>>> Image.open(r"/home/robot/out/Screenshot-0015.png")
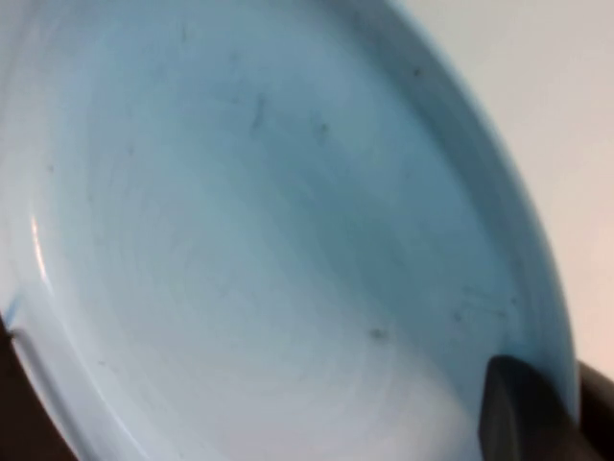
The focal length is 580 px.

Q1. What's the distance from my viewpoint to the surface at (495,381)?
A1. Approximately 4.2 inches

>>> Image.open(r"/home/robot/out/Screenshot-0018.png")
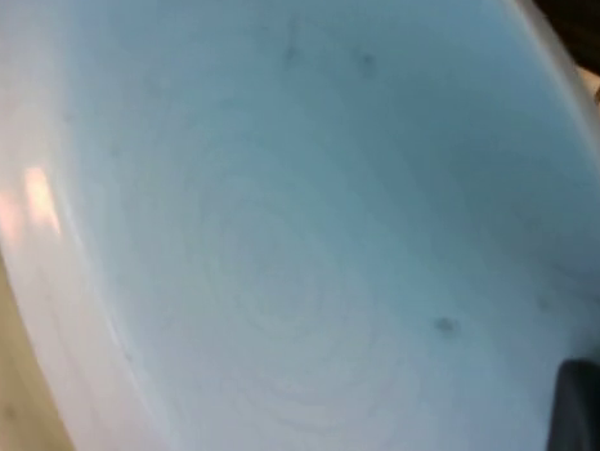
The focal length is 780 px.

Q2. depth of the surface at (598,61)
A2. Approximately 9.1 inches

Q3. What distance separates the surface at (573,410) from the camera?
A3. Approximately 4.0 inches

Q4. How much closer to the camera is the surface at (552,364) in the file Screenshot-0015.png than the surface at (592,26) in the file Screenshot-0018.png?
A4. 4.8 inches

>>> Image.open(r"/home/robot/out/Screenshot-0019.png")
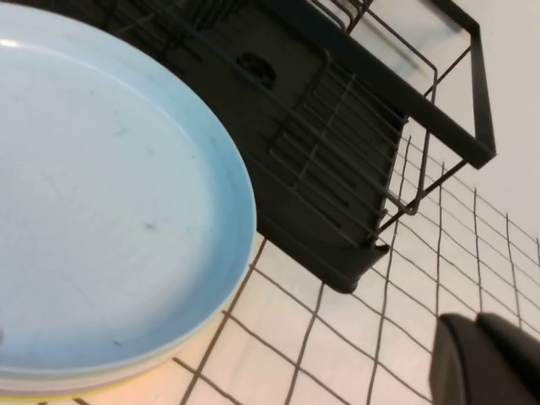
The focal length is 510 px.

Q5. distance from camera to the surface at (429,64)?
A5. Approximately 19.9 inches

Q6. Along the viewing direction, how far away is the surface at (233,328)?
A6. Approximately 9.9 inches

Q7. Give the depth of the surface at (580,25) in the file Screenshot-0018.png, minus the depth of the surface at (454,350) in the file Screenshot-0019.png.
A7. 5.3 inches

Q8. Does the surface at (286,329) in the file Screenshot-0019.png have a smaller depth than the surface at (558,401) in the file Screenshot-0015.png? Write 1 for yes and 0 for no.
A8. 0

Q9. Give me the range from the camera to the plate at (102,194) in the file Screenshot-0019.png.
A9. Approximately 9.7 inches

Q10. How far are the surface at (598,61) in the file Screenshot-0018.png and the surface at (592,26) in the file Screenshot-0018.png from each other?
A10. Approximately 0.4 inches

